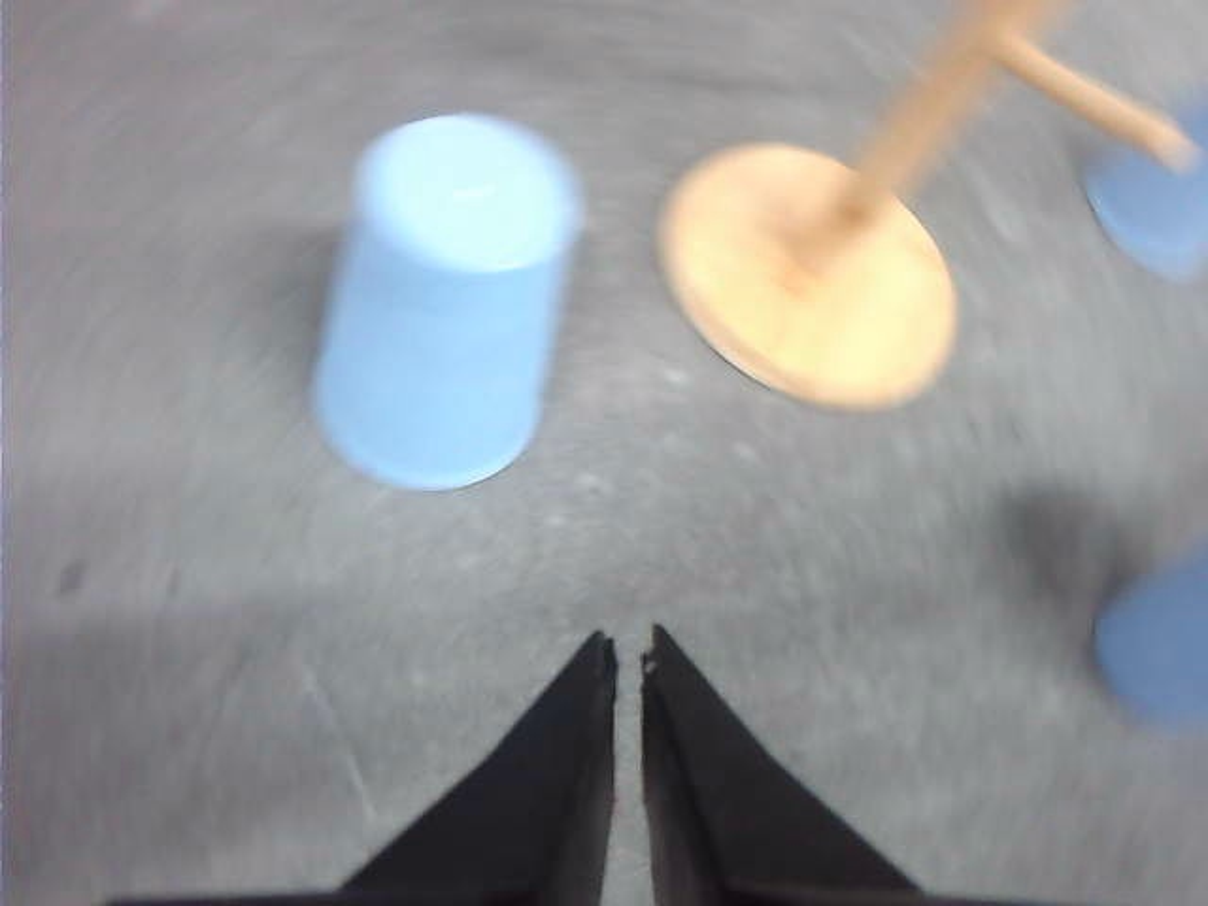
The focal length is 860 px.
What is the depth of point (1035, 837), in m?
0.320
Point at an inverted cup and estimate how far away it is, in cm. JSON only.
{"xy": [444, 301], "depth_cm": 24.6}
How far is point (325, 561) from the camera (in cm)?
29.5
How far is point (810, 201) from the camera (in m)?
0.437
